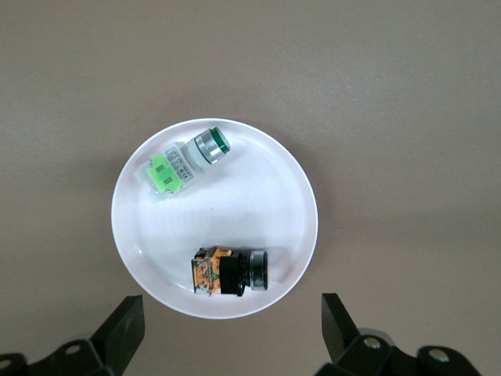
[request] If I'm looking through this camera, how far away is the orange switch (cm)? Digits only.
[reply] 26.3
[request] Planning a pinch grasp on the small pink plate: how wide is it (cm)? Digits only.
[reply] 18.3
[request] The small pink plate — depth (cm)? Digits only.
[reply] 26.9
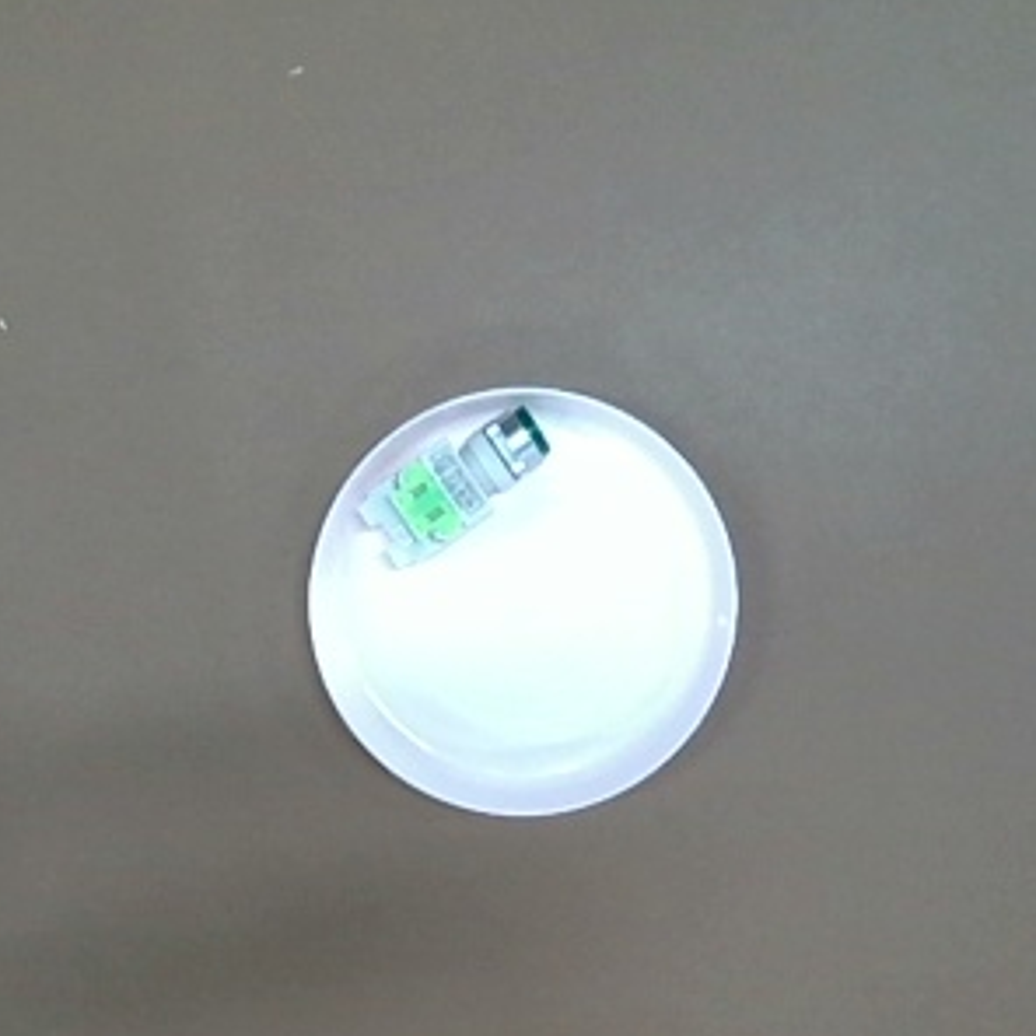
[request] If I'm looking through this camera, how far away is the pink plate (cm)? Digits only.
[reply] 60.5
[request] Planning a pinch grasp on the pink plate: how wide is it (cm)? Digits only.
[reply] 18.5
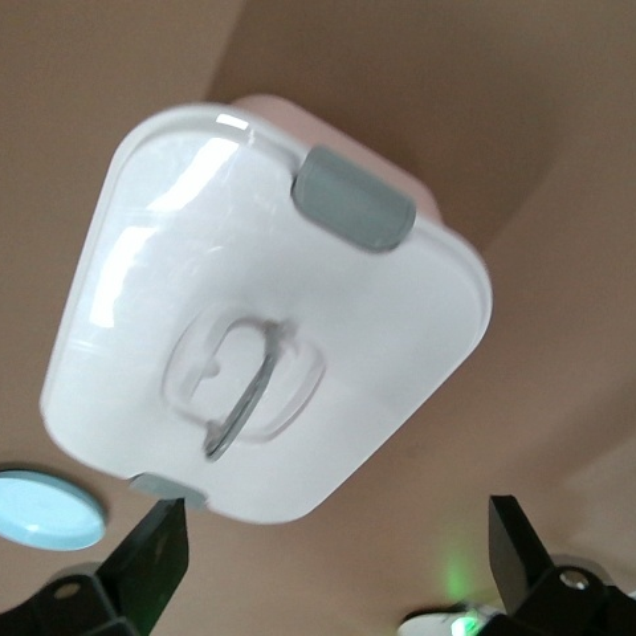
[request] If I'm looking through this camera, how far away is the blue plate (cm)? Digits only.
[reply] 74.3
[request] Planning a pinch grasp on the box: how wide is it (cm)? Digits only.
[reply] 23.7
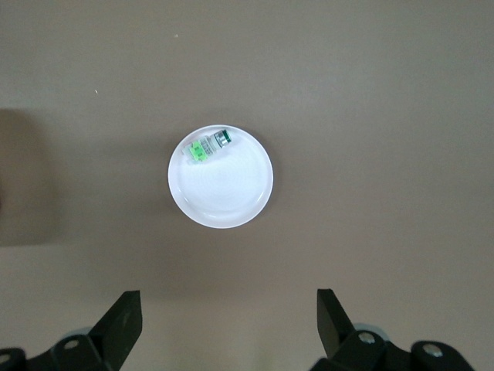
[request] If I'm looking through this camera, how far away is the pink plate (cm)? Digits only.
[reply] 54.6
